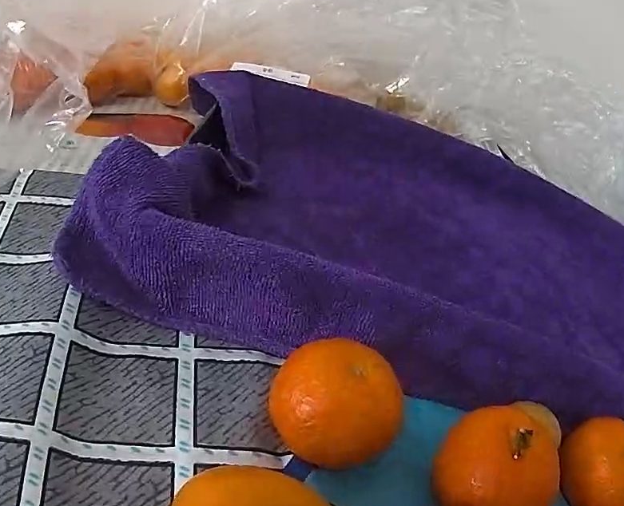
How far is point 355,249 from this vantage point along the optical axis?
229 millimetres

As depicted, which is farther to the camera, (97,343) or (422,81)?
(422,81)

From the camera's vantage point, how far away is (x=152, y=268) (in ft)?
0.50

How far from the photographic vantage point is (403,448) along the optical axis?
150mm

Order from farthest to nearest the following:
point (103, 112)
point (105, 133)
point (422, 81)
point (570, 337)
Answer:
point (422, 81) → point (103, 112) → point (105, 133) → point (570, 337)

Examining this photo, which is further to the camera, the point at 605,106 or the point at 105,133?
the point at 605,106

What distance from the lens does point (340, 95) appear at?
36.0cm

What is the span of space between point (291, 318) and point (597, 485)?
0.13 meters

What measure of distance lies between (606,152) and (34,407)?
503mm

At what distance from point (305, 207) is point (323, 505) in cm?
16.2

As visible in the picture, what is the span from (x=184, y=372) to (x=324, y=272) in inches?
2.15

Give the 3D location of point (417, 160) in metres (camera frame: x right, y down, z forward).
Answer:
(0.071, -0.065, 0.327)

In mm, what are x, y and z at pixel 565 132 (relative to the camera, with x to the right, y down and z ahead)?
(239, -129, 417)

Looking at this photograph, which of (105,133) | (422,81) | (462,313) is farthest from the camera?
(422,81)

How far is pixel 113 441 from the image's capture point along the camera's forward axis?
121 mm

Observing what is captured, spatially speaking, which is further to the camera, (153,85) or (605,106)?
(605,106)

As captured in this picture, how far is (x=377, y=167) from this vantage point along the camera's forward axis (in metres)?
0.32

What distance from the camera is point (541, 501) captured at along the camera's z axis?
0.12 metres

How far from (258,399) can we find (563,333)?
17.5 cm

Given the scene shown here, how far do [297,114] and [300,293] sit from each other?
0.19m

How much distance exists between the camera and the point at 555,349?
16.5 centimetres

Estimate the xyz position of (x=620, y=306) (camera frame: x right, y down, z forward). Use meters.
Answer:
(0.217, 0.021, 0.297)

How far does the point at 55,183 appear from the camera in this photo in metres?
0.21
